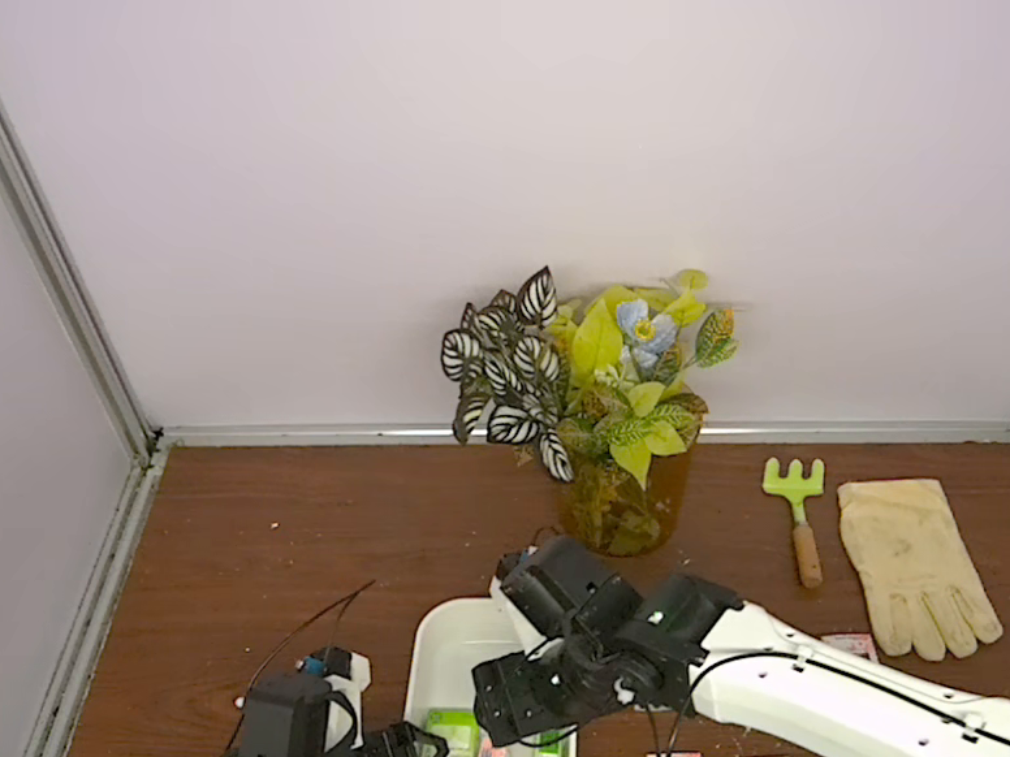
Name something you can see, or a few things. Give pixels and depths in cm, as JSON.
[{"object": "amber vase with plants", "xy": [601, 380], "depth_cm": 98.4}]
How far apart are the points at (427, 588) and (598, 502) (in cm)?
22.2
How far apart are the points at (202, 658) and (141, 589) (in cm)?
14.5
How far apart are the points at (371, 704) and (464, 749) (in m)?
0.142
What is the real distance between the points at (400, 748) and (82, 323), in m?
0.662
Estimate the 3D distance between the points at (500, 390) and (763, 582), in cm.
39.6
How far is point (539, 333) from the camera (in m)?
0.980
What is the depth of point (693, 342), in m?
0.995
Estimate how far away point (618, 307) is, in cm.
97.9
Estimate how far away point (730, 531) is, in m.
1.141
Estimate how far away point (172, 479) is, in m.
1.222
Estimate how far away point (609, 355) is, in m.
0.989
